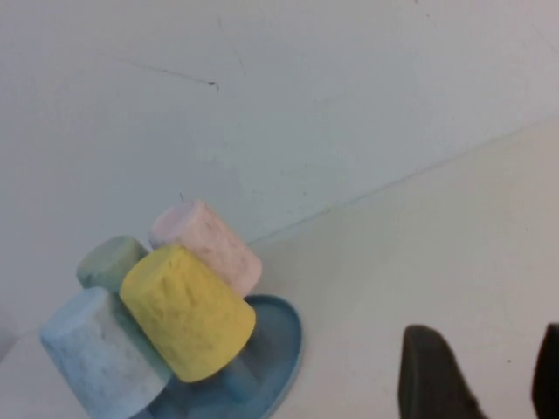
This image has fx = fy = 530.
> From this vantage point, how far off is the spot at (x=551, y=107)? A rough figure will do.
It's roughly 551mm from the lens.
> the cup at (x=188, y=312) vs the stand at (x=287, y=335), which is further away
The stand, by depth.
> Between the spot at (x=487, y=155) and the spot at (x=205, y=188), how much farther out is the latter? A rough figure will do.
The spot at (x=205, y=188) sits 95mm further back.
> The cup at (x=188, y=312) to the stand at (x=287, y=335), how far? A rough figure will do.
Around 123mm.
